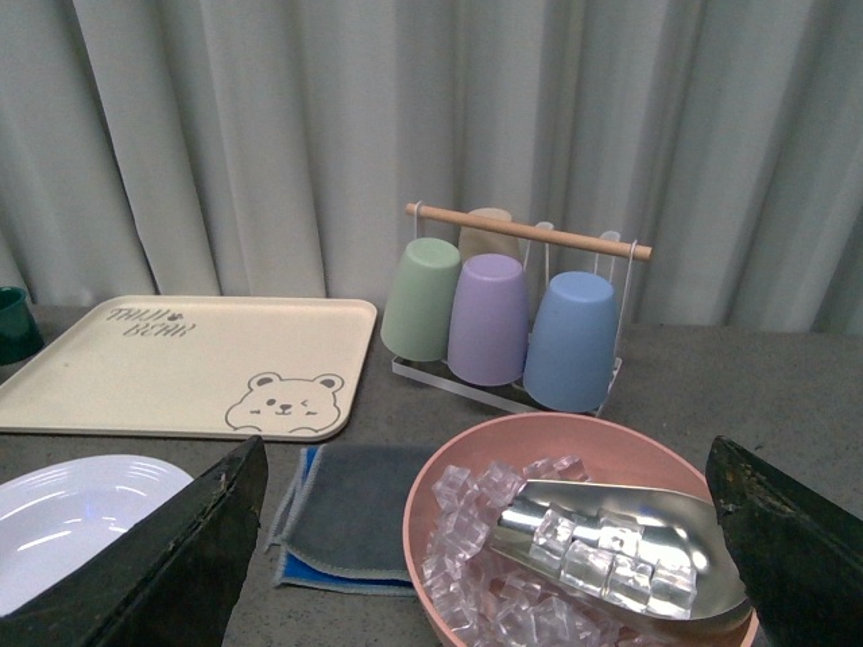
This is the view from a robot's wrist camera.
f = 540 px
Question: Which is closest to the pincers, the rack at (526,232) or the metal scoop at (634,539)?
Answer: the metal scoop

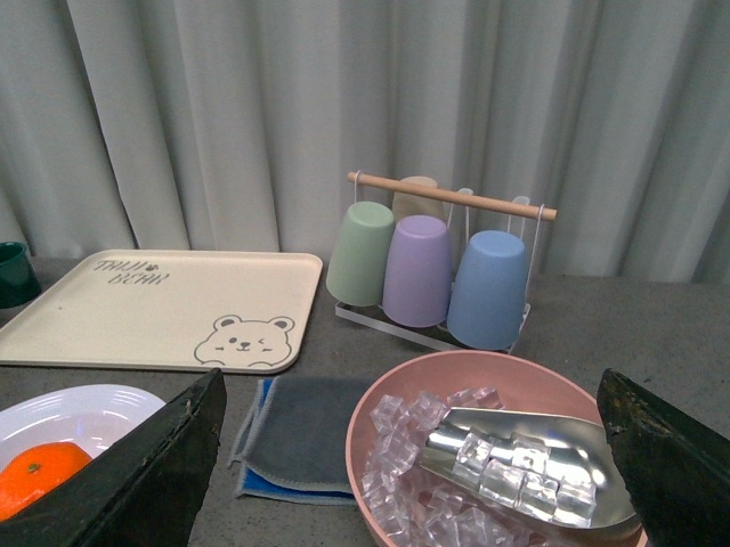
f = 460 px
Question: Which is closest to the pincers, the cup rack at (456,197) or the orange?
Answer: the orange

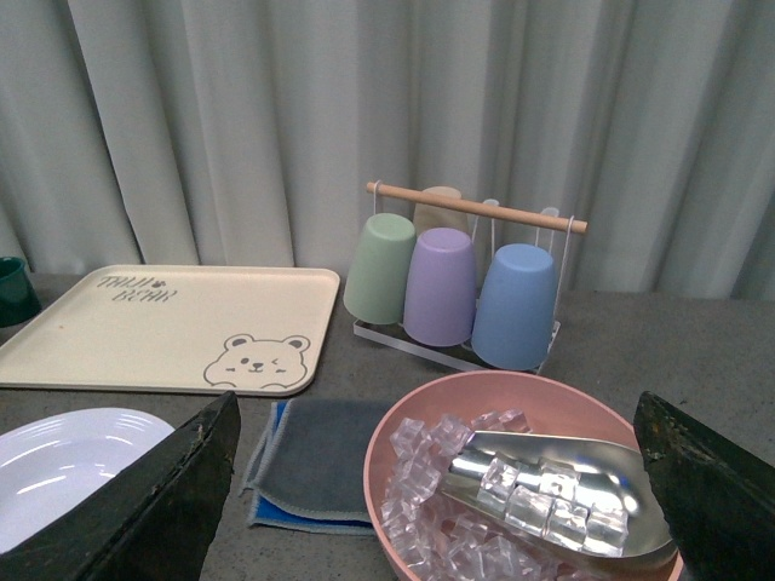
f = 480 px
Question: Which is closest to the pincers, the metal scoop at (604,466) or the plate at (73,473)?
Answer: the metal scoop

